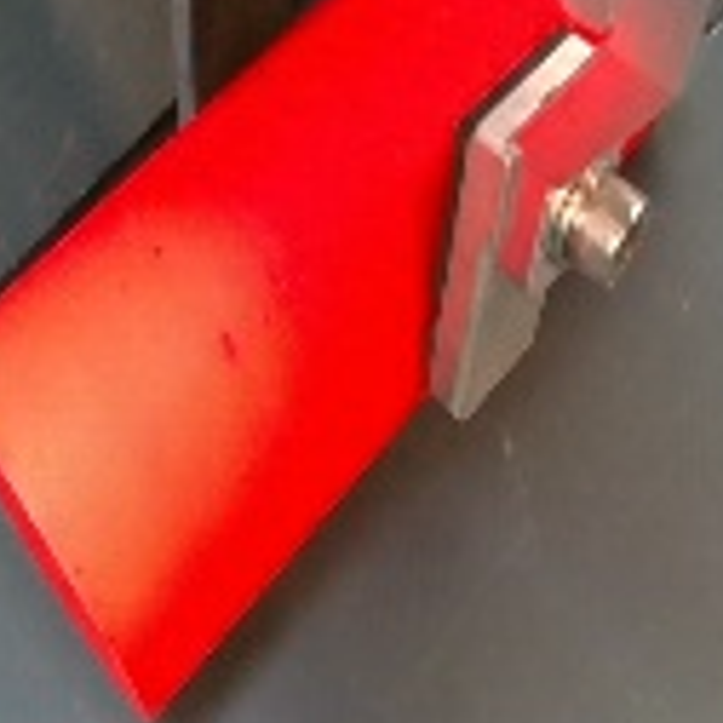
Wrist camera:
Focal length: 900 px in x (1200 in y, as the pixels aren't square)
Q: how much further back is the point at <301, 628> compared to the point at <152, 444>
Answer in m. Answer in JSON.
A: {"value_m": 0.033}
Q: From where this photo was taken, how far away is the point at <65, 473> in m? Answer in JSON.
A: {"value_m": 0.115}
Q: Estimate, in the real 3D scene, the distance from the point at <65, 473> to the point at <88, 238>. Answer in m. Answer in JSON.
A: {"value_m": 0.029}
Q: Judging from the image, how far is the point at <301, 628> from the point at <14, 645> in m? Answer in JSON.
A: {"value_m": 0.049}
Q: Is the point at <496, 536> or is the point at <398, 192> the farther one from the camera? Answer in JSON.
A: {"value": "point at <496, 536>"}
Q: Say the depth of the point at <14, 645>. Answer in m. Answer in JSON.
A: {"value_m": 0.148}
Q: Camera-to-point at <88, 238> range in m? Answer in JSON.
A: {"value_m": 0.130}
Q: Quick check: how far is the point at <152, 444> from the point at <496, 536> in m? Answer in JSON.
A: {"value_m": 0.068}
